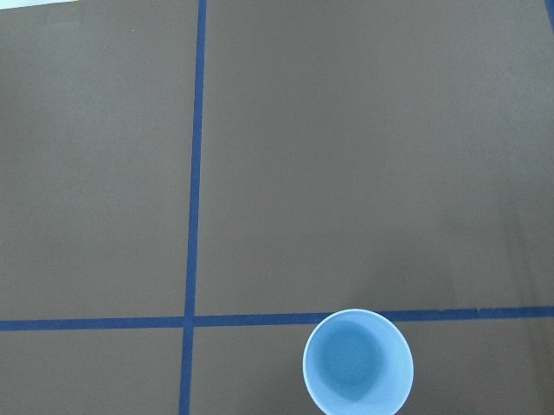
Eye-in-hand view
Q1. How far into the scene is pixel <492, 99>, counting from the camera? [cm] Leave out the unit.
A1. 42.0

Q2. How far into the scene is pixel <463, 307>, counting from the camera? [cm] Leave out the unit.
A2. 36.5

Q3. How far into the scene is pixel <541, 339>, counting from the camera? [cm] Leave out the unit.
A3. 35.1

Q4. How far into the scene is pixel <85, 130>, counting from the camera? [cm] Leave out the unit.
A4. 45.8

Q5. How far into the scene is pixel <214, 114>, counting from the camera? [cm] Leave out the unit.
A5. 44.8

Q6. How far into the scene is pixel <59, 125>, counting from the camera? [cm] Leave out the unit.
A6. 46.3

